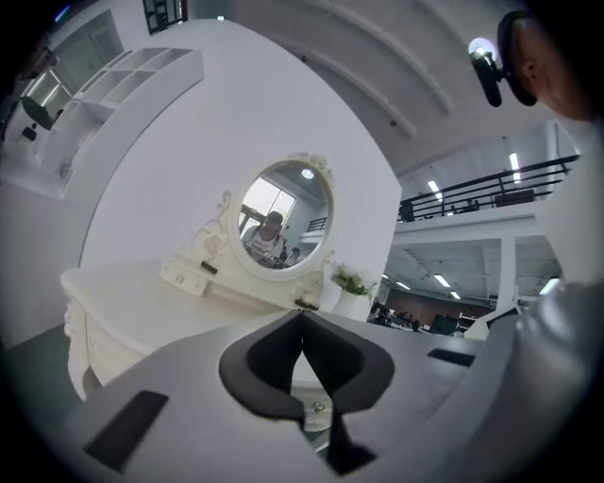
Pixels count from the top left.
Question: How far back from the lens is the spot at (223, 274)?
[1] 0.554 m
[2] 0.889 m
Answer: [1]

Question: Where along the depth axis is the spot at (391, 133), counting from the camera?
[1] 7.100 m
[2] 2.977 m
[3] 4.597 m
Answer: [2]

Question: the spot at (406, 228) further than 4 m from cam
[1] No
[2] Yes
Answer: [1]

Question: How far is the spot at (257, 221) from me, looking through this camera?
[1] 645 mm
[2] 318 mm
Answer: [1]

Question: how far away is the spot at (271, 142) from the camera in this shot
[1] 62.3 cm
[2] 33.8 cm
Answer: [1]

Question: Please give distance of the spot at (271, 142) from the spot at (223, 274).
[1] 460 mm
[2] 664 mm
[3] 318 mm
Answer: [2]

